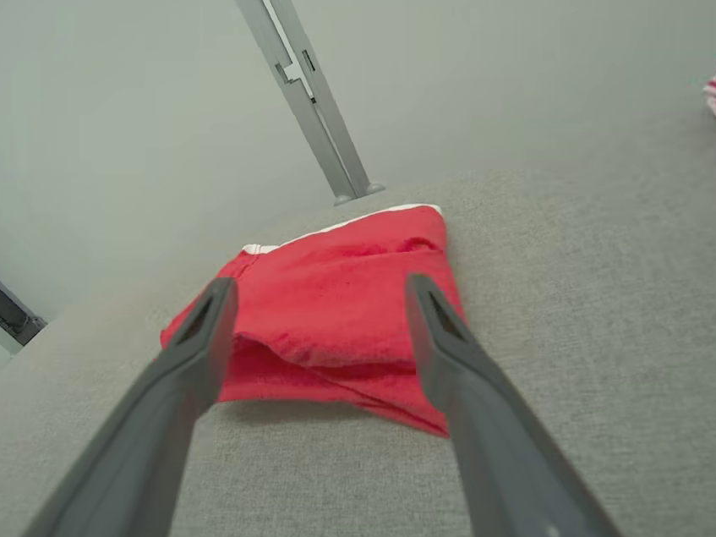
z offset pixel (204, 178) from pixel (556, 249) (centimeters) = 55
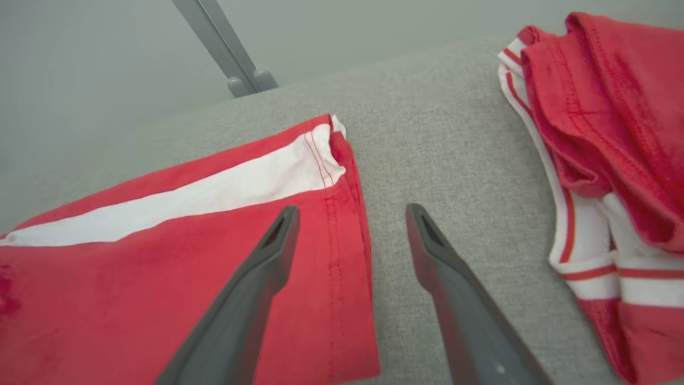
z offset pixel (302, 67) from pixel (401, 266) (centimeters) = 44
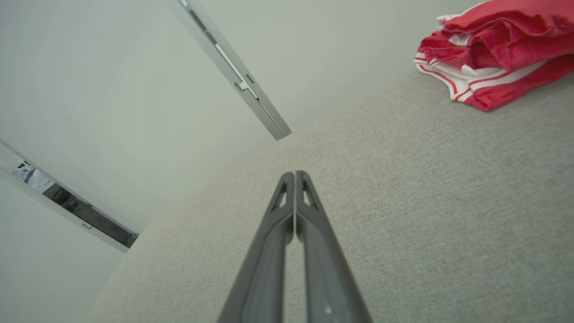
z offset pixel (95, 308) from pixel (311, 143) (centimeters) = 7
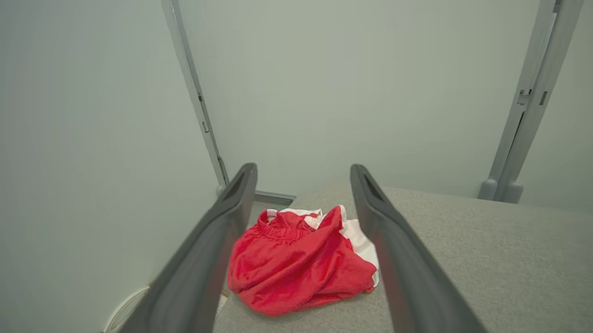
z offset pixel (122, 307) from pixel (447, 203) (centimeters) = 11
